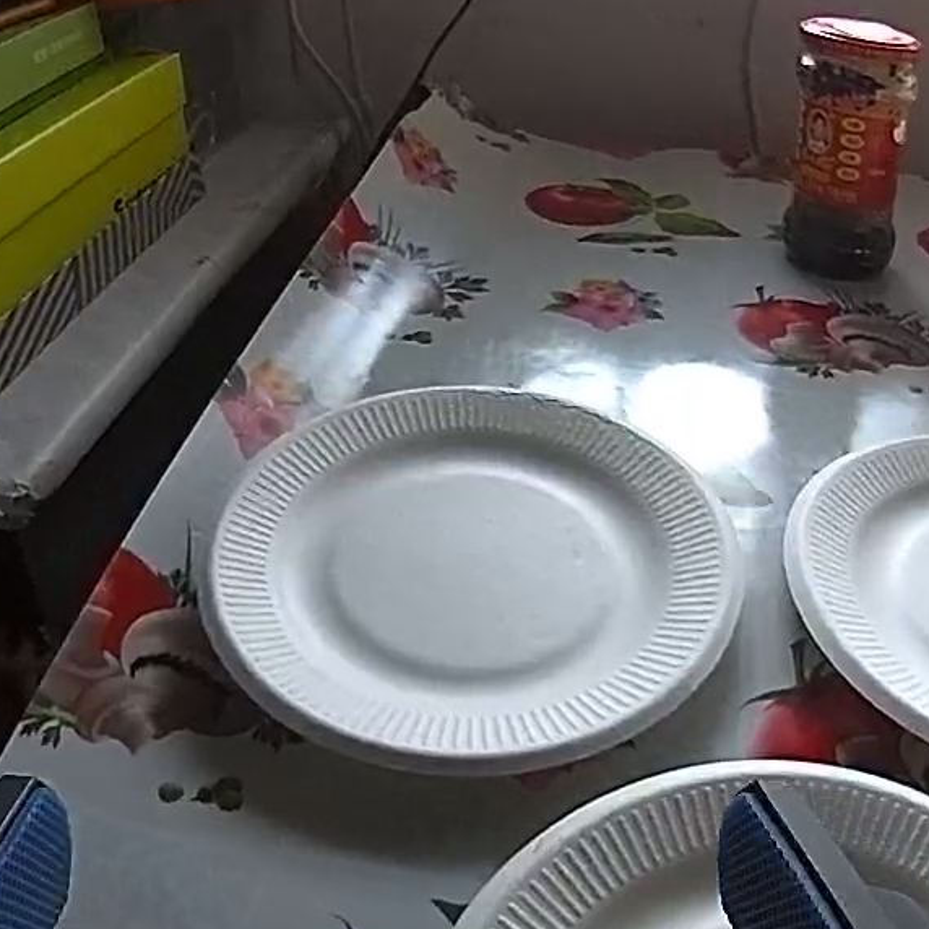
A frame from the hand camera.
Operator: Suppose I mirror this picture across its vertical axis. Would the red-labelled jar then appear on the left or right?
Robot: Left
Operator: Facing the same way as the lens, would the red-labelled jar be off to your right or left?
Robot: Right
